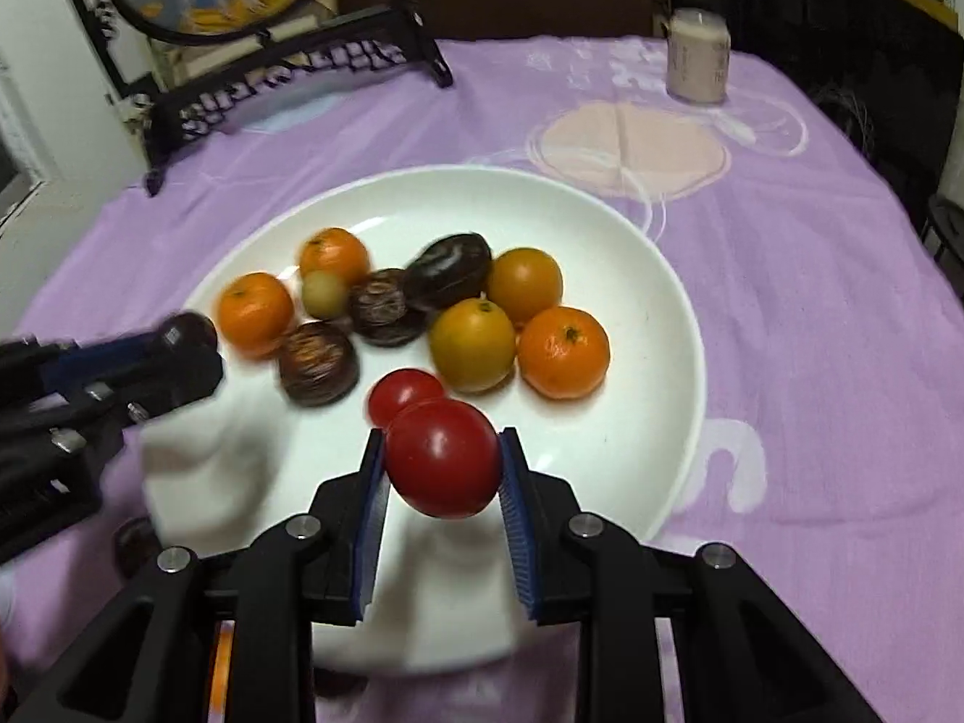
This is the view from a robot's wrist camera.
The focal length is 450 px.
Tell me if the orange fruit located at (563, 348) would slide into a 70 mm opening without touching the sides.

yep

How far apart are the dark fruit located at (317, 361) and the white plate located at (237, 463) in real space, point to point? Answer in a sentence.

The 3D distance between the dark fruit located at (317, 361) and the white plate located at (237, 463) comes to 64 mm.

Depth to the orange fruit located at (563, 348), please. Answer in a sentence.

From the lens, the orange fruit located at (563, 348) is about 165 mm away.

